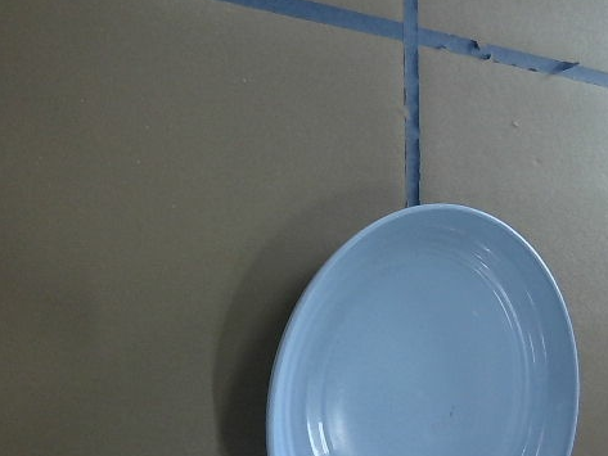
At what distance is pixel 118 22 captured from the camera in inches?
9.98

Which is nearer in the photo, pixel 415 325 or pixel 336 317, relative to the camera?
pixel 336 317

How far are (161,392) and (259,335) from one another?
0.049m

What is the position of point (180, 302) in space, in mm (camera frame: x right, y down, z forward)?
(-53, 32, 258)

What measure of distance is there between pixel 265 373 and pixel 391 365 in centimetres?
6.8

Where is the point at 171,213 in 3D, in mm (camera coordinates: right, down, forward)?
(-57, -6, 259)

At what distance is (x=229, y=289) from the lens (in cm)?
26.9

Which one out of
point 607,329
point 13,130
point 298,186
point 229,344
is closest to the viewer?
point 13,130

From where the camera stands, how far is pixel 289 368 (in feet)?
0.858

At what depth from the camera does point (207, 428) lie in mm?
260

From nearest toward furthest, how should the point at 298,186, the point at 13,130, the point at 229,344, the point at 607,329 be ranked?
the point at 13,130 → the point at 229,344 → the point at 298,186 → the point at 607,329

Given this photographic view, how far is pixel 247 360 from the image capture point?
0.271 meters

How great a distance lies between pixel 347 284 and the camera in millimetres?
283

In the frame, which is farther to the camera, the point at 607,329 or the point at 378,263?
the point at 607,329

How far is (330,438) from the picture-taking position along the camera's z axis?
28.0 cm

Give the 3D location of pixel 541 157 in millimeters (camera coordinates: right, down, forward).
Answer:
(149, -44, 370)

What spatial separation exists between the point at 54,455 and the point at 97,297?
2.47 inches

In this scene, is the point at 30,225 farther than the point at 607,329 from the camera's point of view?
No

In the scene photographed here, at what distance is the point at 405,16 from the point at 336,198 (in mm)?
110

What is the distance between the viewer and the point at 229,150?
0.273 metres

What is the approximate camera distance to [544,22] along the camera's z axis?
378 mm

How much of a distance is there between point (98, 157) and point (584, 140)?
30.6cm

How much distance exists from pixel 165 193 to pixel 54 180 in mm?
43
